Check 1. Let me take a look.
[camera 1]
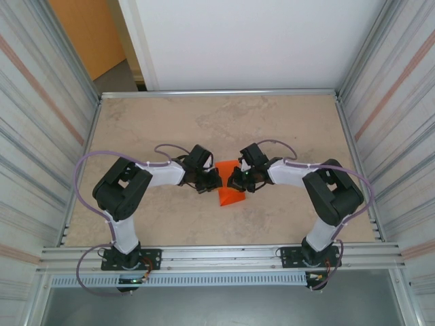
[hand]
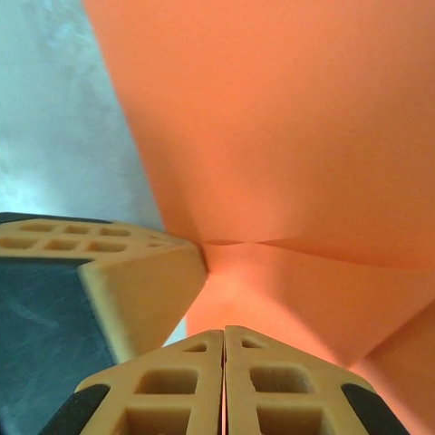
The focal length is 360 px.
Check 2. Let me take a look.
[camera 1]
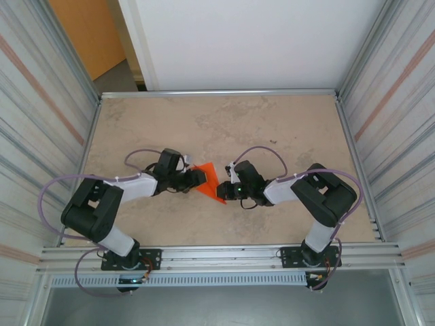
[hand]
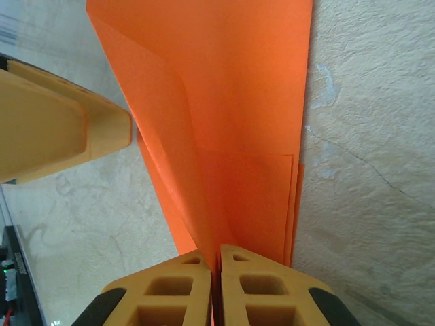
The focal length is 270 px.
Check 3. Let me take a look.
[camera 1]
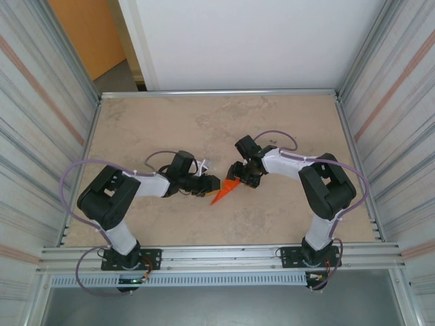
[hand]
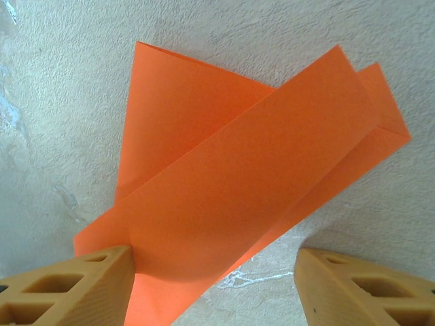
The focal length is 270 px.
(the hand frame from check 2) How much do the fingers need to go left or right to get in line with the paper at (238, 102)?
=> My estimate is 7 mm right.
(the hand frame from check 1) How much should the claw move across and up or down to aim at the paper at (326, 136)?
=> Go 21 mm right and 53 mm up.
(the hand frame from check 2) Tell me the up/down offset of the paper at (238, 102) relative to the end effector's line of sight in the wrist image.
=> That's 48 mm up, gripper frame.
